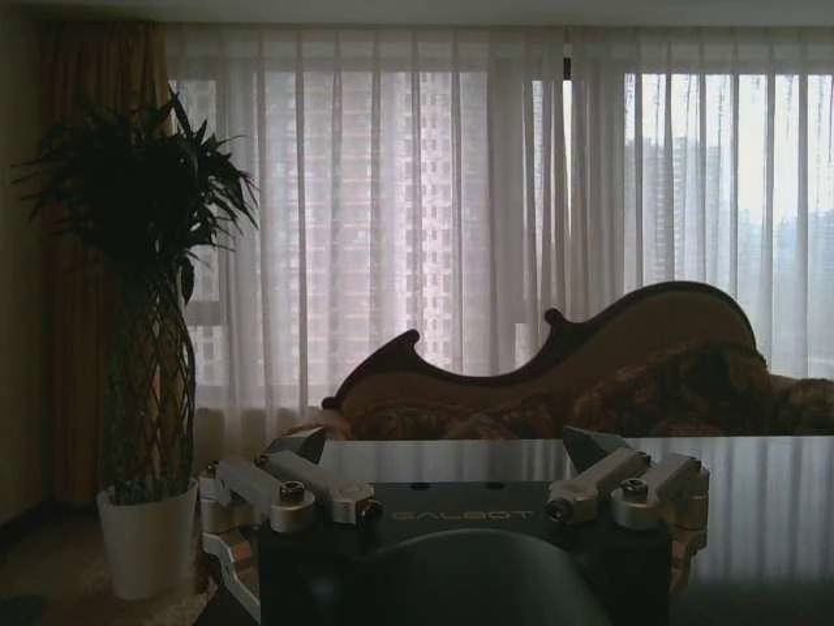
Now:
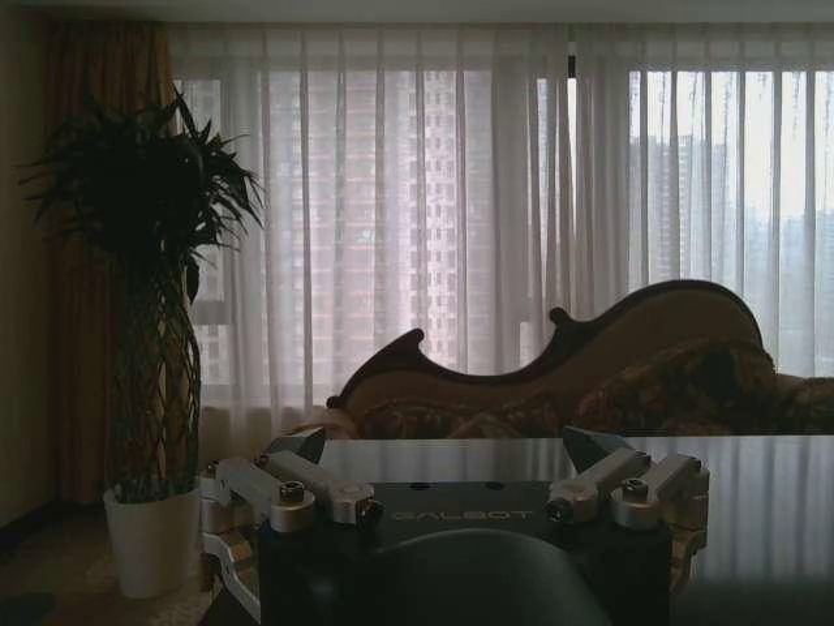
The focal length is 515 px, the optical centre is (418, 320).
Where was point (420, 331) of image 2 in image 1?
[415, 333]
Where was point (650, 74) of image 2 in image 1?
[645, 77]
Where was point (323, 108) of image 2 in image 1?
[319, 109]
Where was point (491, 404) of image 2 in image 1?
[487, 405]
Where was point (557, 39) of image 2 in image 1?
[552, 41]
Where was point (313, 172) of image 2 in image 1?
[309, 173]
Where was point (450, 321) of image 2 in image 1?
[445, 322]
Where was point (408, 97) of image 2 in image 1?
[404, 98]
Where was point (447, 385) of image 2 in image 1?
[442, 386]
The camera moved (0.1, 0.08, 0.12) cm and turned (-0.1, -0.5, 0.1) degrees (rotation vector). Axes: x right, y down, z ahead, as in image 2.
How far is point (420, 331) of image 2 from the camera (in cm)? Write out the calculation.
Match in image 1: (415, 333)
Lens distortion: small
With the camera's turn undone = (415, 333) rotated by (0.1, 0.5, -0.1) degrees = (420, 332)
Shift in y = 332 - 331 = 1 px, too small to triangulate
Depth by eye ≈ 196.9 cm
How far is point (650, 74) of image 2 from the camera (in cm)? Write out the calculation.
Match in image 1: (645, 77)
Lens distortion: small
With the camera's turn undone = (645, 77) rotated by (0.1, 0.5, -0.1) degrees = (650, 75)
Shift in y = 75 - 74 = 1 px, too small to triangulate
Depth by eye ≈ 254.3 cm
